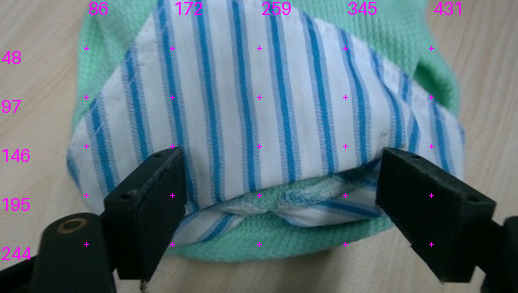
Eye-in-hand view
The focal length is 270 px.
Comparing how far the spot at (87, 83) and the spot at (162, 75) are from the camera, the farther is the spot at (87, 83).
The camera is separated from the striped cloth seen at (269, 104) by 9 cm.
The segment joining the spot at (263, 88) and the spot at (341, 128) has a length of 3 cm.
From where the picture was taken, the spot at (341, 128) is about 9 cm away.
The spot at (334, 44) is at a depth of 9 cm.
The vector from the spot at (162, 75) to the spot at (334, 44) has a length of 6 cm.
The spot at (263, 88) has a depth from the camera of 9 cm.
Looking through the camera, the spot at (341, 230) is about 10 cm away.
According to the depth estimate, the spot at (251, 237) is 10 cm from the camera.
